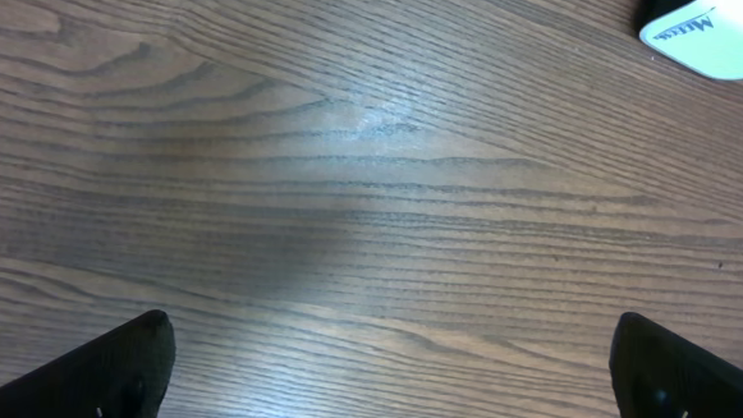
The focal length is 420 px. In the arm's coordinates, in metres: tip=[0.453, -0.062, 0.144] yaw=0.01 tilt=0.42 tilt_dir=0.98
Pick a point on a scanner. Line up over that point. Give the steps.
Scanner: pixel (719, 27)
Where the gripper would land: (321, 218)
Error right in the image ≈ 0.220 m
Error up in the image ≈ 0.112 m
Image right, in the arm's axes = (cos(yaw), sin(yaw)) = (cos(0.01), sin(0.01)) = (1.000, 0.010)
Image up, in the arm's axes = (-sin(yaw), cos(yaw)) = (-0.010, 1.000)
Move = error right × image right + error up × image up = 0.220 × (1.000, 0.010) + 0.112 × (-0.010, 1.000) = (0.219, 0.114) m
New position = tip + move = (0.453, -0.062) + (0.219, 0.114) = (0.672, 0.052) m
Length of the move = √(0.219² + 0.114²) = 0.247 m
Already lined up (within 0.02 m)? 0.247 ≥ 0.02, so no
